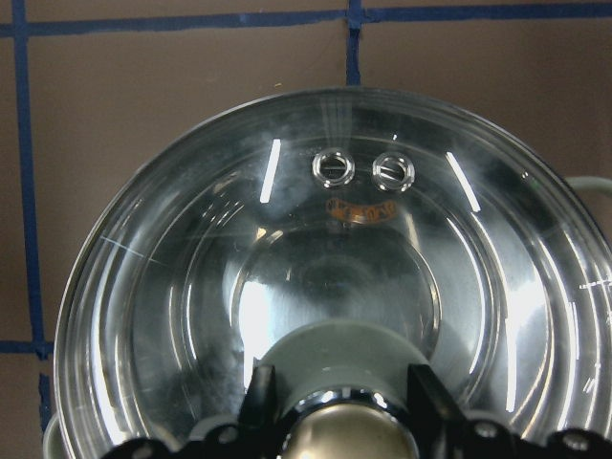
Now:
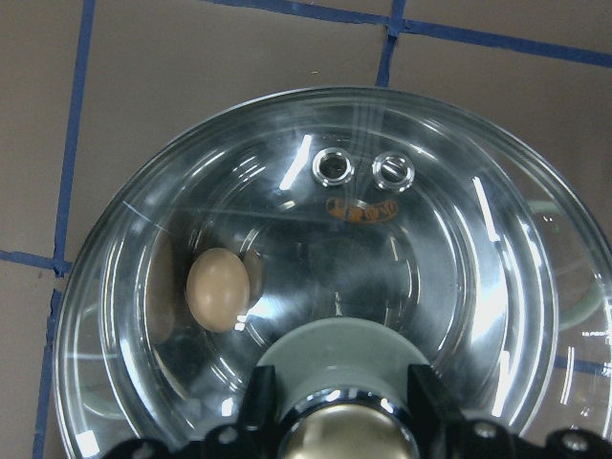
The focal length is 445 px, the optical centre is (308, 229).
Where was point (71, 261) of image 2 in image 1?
[52, 340]
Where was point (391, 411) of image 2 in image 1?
moved
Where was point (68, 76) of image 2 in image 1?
[13, 140]
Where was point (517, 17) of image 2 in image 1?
out of view
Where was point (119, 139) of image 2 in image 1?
[80, 197]
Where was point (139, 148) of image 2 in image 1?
[103, 203]
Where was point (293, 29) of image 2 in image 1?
[245, 42]
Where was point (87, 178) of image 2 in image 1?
[53, 246]
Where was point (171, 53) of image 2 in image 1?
[119, 93]
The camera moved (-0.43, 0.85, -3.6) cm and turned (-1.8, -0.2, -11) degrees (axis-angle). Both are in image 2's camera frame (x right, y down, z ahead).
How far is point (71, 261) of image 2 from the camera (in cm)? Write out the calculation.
In image 1: (52, 340)
Lens distortion: small
With the camera's turn undone = (52, 340) rotated by (1.8, 0.2, 11) degrees = (40, 275)
Shift in x = 40 - 71 = -31 px
Pixels from centre = 40 - 308 = -268 px
Depth = (focal length * move right - pixels from centre * move ahead) / shift = (445 * (-0.43) - (-268) * (-3.6)) / (-31) = (-191.35 - 964.8) / (-31) = -1156.15 / (-31) = 37.3 cm
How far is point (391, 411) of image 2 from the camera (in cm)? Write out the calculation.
In image 1: it moved, so can't triangulate
Depth by eye ~ 12.9 cm
